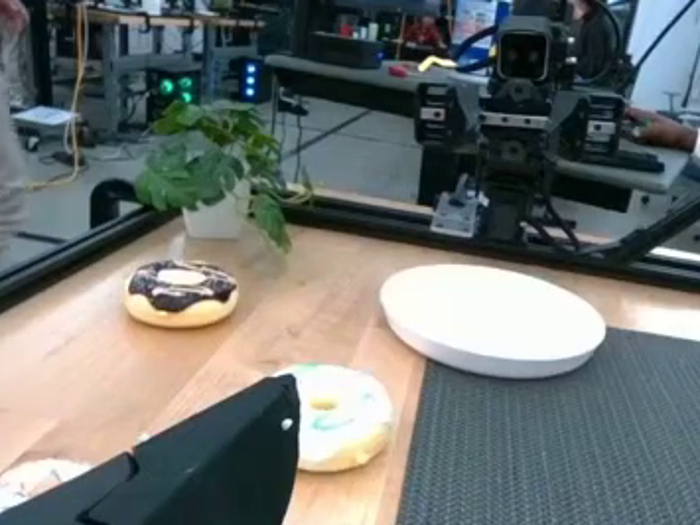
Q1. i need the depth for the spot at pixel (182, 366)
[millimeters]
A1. Approximately 466 mm

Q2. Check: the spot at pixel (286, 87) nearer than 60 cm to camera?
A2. No

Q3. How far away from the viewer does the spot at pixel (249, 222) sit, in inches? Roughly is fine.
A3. Approximately 26 in

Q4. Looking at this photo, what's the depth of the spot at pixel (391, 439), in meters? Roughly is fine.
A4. Approximately 0.40 m

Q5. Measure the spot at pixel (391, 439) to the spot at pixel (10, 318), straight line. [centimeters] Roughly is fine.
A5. Approximately 30 cm

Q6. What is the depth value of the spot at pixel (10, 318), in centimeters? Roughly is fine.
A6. Approximately 51 cm

